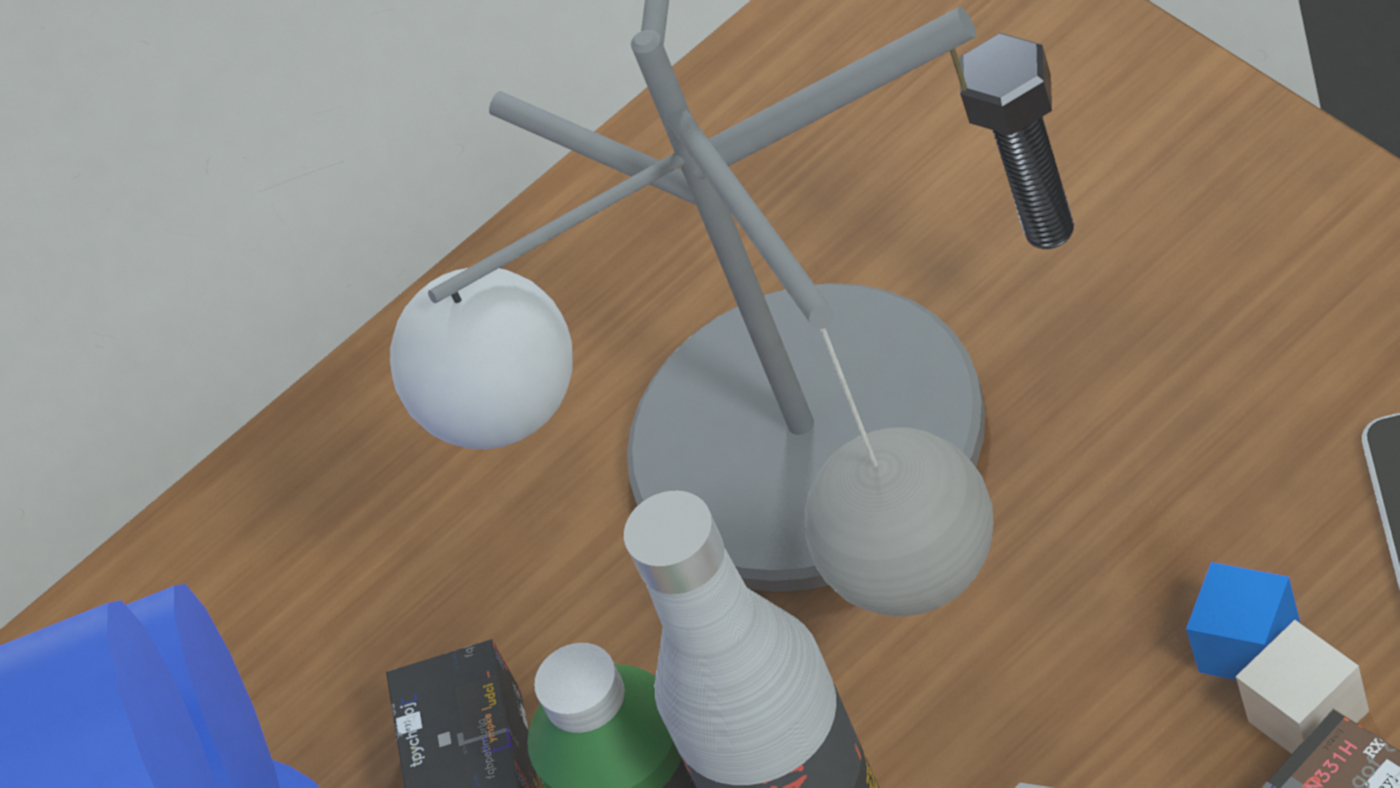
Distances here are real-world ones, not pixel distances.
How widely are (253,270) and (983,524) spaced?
1291 mm

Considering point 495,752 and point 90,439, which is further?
point 90,439

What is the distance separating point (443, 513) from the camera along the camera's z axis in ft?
5.245

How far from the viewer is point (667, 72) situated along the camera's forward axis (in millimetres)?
1386

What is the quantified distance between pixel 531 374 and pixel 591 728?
12.9cm

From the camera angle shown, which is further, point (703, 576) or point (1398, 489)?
point (1398, 489)

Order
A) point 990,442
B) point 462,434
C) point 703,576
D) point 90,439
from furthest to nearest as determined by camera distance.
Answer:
1. point 90,439
2. point 990,442
3. point 462,434
4. point 703,576

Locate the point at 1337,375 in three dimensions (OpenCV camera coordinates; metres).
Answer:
(0.252, -0.007, 1.523)

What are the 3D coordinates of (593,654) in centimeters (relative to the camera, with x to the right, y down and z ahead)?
(-3.8, 9.4, 138.9)

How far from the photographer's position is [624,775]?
4.569 feet

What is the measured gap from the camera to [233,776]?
135.7cm

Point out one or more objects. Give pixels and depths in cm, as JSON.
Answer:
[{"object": "bottle", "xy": [736, 664], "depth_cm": 130.6}, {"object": "cube", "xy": [1238, 617], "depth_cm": 143.2}]

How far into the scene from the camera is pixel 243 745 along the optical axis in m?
1.399

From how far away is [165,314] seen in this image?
100.89 inches

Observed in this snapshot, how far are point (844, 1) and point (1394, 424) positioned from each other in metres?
0.354

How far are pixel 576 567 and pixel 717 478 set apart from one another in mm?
68

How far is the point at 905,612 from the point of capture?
1.350 meters

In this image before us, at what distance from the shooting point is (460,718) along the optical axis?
148.4cm
